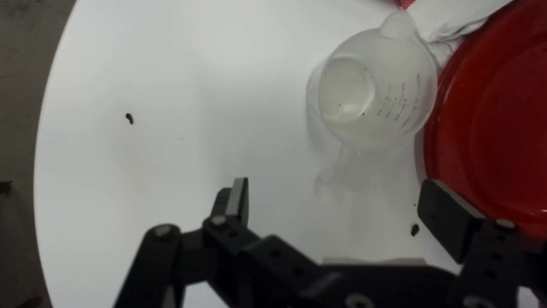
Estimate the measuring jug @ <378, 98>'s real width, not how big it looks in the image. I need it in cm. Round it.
Best guess: 11 centimetres.
